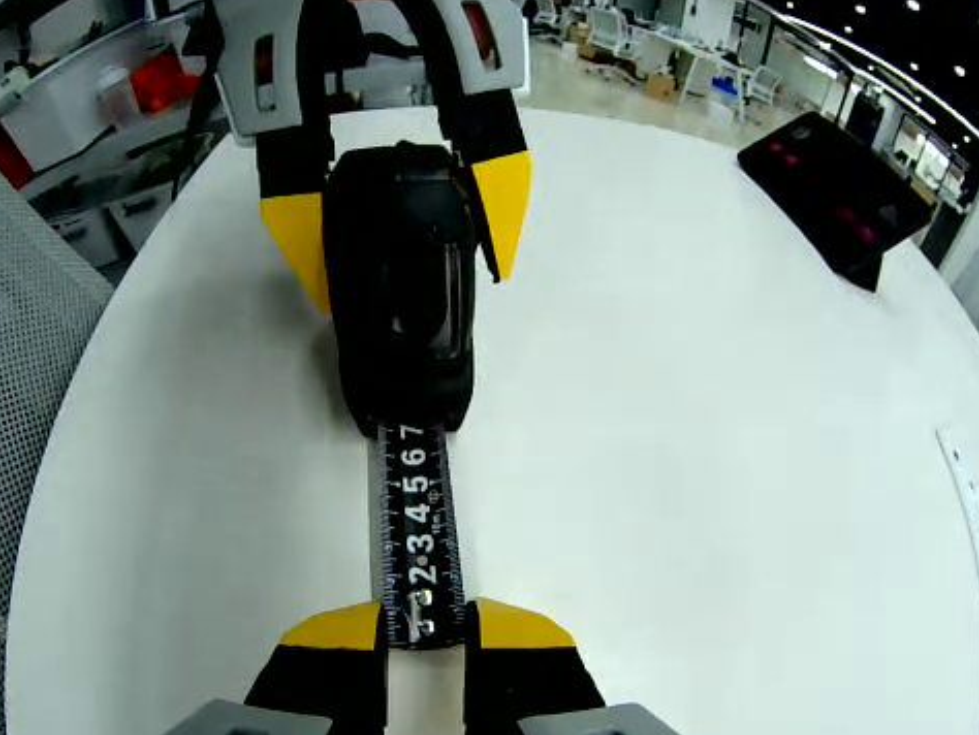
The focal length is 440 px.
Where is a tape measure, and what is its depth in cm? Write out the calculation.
Pixel: (420, 552)
Opposite edges: (381, 538), (456, 535)
Apparent size = √((456 − 381)² + (538 − 535)²) = 75 px
Actual size ≈ 2.3 cm
Distance from the camera = focal length × actual size / apparent size = 440 × 2.3 / 75 = 13.5 cm
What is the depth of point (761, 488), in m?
0.146
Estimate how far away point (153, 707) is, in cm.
9.9
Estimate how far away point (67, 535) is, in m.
0.134
